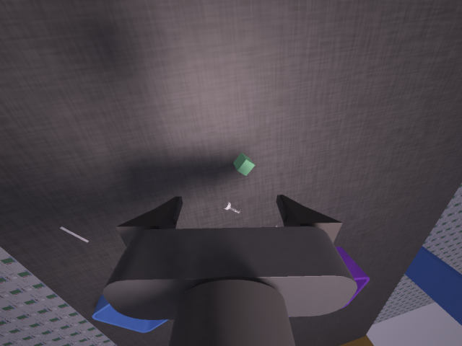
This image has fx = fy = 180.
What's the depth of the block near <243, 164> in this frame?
Roughly 259 mm.
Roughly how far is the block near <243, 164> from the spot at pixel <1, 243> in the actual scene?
Roughly 384 mm.
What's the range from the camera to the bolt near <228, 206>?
Roughly 308 mm.
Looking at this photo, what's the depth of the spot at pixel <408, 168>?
Roughly 382 mm.
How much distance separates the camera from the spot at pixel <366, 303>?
Roughly 712 mm.
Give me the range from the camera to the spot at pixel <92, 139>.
Roughly 227 mm.
